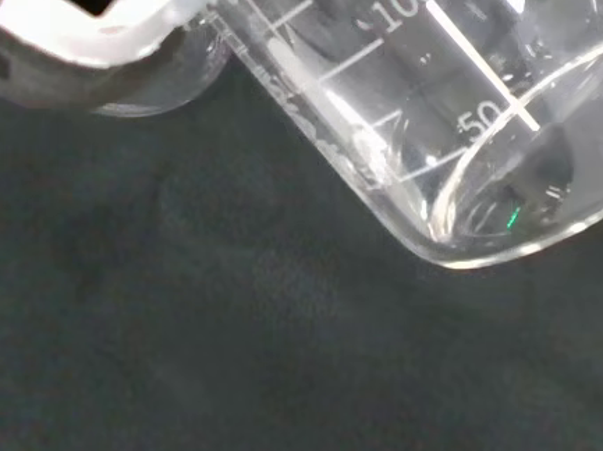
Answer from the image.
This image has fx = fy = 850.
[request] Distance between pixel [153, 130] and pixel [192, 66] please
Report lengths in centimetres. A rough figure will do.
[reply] 2 cm.
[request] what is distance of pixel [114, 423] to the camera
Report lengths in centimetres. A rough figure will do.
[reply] 22 cm.
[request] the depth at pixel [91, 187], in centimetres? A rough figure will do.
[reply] 24 cm.
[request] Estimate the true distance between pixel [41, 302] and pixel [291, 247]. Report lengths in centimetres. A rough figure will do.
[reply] 7 cm.
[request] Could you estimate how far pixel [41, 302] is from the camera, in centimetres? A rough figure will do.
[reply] 23 cm.
